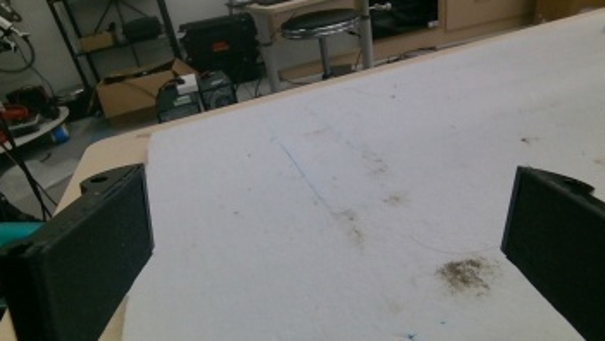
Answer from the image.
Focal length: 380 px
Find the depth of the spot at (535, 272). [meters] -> 0.091m
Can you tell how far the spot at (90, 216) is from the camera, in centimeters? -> 6.8cm
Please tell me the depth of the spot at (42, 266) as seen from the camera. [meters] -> 0.055m
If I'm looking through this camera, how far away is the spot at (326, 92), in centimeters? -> 47.8cm
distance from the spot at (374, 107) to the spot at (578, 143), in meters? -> 0.186m
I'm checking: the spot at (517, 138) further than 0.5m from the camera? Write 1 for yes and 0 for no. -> 0
